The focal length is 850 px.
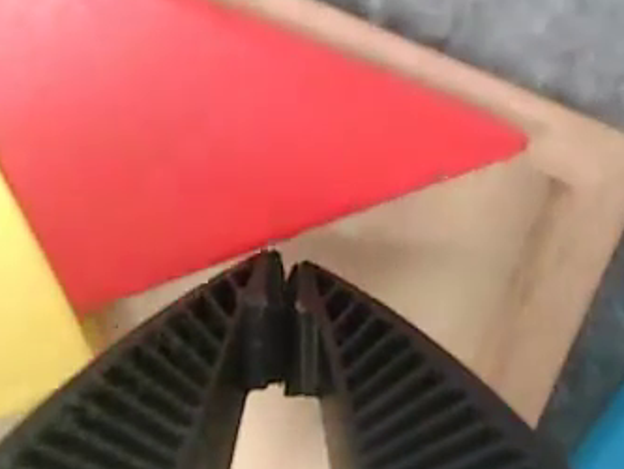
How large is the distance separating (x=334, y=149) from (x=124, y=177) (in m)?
0.032

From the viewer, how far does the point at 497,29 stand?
5.23 inches

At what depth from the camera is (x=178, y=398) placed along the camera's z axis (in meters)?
0.100

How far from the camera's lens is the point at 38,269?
13.0cm

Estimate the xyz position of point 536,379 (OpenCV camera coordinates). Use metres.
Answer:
(0.035, 0.022, 0.134)

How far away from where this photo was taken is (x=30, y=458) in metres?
0.090

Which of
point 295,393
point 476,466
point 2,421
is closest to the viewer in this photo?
point 476,466

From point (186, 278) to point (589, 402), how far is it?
0.069m

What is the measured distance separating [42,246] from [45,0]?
3.7 centimetres

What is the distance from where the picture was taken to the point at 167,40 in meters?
0.122

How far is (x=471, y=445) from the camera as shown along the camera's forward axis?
0.304 ft

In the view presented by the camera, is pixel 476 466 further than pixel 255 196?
No

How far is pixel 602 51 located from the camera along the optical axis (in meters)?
0.134

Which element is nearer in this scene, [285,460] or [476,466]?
[476,466]

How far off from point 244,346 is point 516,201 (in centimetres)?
4.9

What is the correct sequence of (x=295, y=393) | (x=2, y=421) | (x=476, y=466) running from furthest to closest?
1. (x=2, y=421)
2. (x=295, y=393)
3. (x=476, y=466)

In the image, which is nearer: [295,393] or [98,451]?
[98,451]

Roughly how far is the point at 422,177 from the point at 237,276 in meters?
0.032

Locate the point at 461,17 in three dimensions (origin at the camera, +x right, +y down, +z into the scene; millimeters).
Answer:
(24, -34, 132)

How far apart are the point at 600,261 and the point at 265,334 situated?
5.3 centimetres

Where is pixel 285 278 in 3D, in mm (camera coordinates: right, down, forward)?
(-4, 7, 132)

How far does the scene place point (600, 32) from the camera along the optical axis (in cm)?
13.3

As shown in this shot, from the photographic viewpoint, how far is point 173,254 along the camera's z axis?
0.427ft
